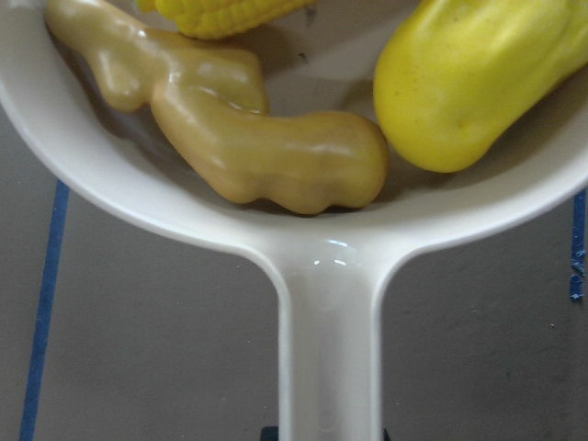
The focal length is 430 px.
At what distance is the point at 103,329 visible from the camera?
309mm

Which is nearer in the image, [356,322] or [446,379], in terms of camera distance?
[356,322]

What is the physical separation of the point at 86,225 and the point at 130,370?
110 mm

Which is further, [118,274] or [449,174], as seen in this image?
[118,274]

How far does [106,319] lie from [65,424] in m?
0.079

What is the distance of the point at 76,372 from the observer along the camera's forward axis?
30.5 cm

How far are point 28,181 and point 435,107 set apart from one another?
29.9 centimetres

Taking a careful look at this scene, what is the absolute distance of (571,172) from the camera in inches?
5.26

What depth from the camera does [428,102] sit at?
13.9cm

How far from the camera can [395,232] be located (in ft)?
0.456

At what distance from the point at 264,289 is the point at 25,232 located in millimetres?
179

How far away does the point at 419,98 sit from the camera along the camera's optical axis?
0.140 metres

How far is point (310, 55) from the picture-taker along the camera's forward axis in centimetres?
18.1

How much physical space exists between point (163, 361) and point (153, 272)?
6.5cm

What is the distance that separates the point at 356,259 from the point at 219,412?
0.228m

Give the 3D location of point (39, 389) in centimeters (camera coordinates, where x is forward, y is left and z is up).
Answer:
(30.3, 18.2, -11.8)

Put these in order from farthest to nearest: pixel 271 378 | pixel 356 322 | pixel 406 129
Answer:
1. pixel 271 378
2. pixel 406 129
3. pixel 356 322

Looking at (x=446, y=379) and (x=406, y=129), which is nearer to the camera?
(x=406, y=129)

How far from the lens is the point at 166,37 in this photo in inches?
5.95

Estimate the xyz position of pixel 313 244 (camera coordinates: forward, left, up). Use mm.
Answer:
(136, -6, -7)

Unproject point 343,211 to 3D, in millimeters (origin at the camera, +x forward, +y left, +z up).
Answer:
(158, -18, 4)

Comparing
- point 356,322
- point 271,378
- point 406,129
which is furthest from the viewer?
point 271,378

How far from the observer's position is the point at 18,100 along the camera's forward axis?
138mm
